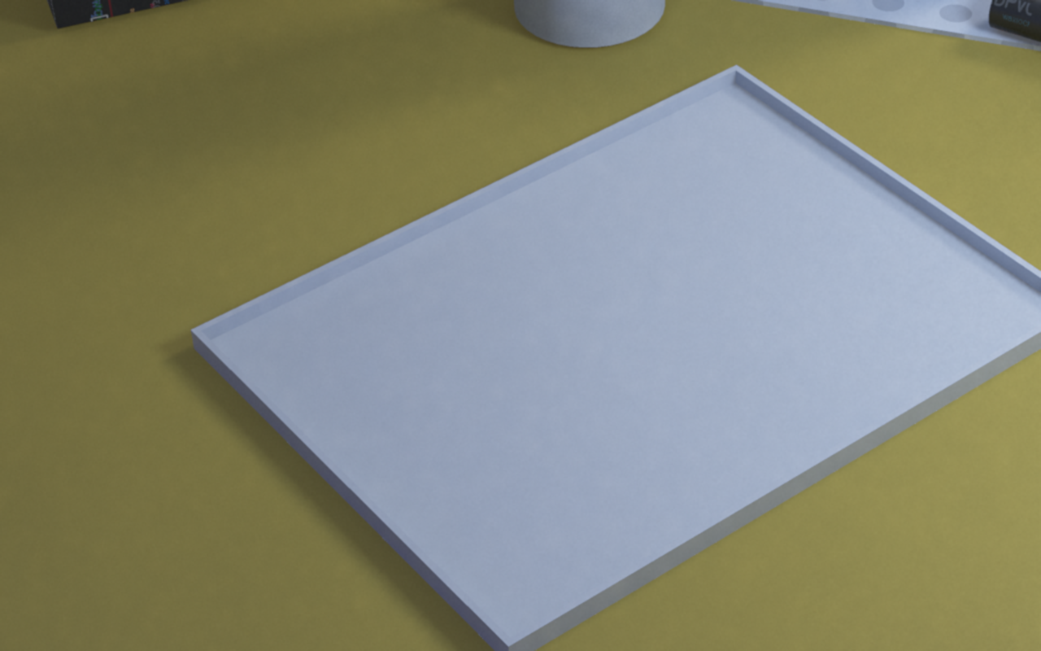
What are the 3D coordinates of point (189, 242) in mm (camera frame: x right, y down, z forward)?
(-149, -37, 1077)

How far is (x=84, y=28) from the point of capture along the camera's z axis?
1.210m

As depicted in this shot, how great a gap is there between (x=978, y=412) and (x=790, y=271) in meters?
0.113

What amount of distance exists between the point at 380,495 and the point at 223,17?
359 millimetres

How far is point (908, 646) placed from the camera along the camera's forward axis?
0.883 metres

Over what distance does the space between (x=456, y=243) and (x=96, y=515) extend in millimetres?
213

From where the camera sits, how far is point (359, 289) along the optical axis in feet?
3.423

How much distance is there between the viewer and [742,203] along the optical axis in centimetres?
107.9

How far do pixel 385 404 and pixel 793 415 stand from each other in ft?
0.549

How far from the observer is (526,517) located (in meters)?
0.936

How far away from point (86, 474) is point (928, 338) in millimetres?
354

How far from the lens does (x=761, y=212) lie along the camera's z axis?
107.4 centimetres

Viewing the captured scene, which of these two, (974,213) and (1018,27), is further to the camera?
(1018,27)

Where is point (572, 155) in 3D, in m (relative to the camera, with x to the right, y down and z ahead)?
(0.024, -0.079, 1.104)

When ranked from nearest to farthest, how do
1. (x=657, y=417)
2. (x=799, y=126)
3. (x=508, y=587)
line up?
(x=508, y=587)
(x=657, y=417)
(x=799, y=126)

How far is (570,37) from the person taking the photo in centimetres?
117.5

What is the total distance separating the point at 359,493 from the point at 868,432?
0.204m

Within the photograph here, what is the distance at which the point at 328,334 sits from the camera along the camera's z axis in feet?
3.351

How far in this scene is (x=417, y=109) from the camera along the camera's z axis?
45.17 inches

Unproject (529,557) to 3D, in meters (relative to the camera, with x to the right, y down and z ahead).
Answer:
(0.004, 0.089, 0.920)

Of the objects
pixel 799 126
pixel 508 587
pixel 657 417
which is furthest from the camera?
pixel 799 126

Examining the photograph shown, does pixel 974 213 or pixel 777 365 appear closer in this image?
pixel 777 365
